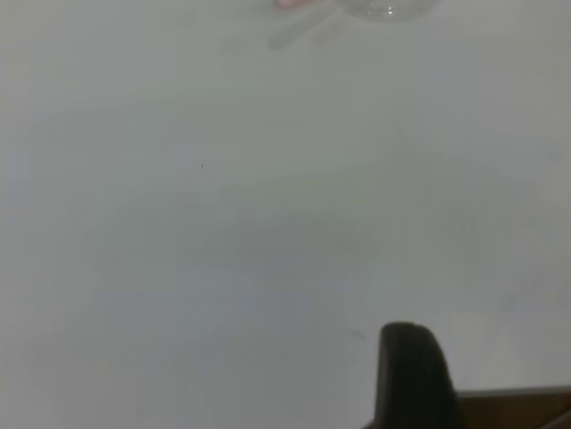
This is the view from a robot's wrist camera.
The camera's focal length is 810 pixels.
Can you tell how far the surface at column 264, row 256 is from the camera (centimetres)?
49.7 centimetres.

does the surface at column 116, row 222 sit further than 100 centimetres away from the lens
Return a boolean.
False

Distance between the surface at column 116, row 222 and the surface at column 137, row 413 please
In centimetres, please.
12.0 centimetres.

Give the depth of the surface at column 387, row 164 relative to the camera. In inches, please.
20.6 inches.

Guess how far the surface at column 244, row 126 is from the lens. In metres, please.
0.535 metres.

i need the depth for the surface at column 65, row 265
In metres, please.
0.495 metres.

